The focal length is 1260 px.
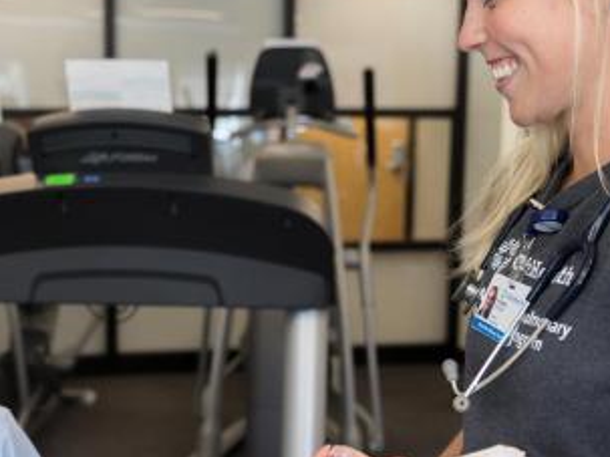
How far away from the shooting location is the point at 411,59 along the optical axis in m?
7.33

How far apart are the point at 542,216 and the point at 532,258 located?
0.04 metres

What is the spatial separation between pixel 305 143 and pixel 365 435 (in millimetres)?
1285

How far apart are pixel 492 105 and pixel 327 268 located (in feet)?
16.4

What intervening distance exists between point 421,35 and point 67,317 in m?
2.56

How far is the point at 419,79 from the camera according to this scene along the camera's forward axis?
735cm

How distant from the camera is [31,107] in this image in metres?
6.86

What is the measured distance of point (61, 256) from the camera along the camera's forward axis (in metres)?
2.24

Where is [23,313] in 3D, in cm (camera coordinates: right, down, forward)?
(-134, 40, 586)

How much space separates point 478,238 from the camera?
1390mm

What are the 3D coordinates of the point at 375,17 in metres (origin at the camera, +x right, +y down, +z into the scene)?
(0.38, -1.17, 7.27)

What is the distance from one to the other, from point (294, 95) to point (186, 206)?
2.83 meters

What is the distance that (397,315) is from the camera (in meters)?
7.50

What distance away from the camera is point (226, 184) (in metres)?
2.33

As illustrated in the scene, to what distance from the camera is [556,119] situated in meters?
1.25

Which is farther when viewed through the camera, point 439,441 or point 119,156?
point 439,441

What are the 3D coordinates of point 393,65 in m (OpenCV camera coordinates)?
(0.49, -0.91, 7.31)

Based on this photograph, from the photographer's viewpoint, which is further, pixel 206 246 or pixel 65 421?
pixel 65 421

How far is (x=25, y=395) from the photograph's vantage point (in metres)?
5.50

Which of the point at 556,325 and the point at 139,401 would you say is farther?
the point at 139,401

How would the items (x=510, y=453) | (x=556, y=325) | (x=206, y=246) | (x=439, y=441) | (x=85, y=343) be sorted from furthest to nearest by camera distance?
1. (x=85, y=343)
2. (x=439, y=441)
3. (x=206, y=246)
4. (x=556, y=325)
5. (x=510, y=453)

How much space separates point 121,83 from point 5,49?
13.4ft

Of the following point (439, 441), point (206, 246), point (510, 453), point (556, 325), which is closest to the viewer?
point (510, 453)
